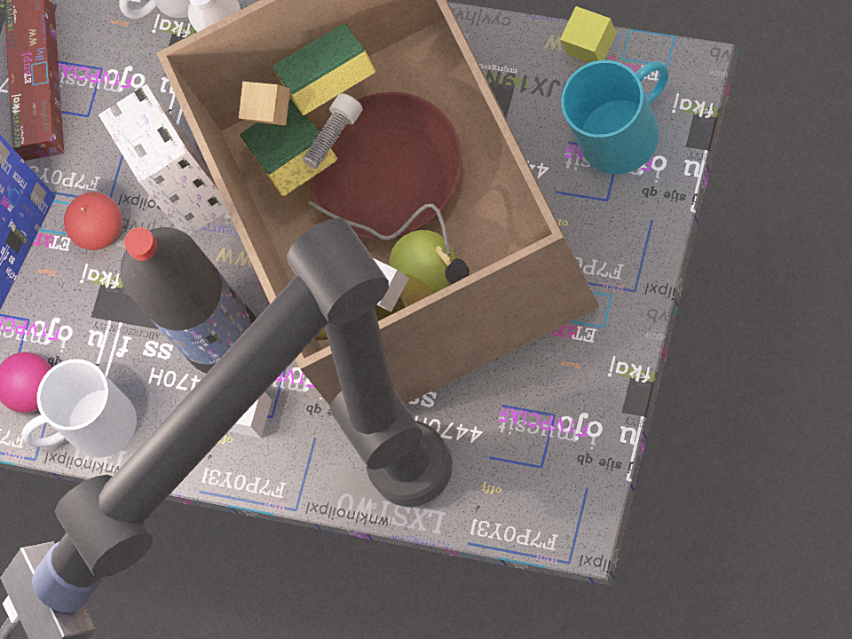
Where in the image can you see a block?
[587, 35]

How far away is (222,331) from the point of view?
3.697 meters

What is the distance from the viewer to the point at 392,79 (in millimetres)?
3863

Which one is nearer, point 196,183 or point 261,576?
point 196,183

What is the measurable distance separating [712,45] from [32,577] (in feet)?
3.178

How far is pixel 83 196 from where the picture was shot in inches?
151.28

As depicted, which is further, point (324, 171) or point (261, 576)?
point (261, 576)

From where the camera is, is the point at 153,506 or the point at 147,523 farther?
the point at 147,523

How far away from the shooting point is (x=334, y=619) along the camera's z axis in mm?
4463

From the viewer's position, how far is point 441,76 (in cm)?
385.1

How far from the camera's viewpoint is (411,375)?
3677 mm

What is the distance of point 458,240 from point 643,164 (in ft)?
0.714

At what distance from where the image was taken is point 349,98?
3.725 meters

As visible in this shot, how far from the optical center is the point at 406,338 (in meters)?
3.585

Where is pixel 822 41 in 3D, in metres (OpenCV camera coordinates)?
(0.522, -0.366, 4.572)

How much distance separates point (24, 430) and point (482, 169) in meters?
0.574

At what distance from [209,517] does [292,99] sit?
94.4 centimetres

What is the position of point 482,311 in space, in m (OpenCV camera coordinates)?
(0.059, -0.009, 3.604)
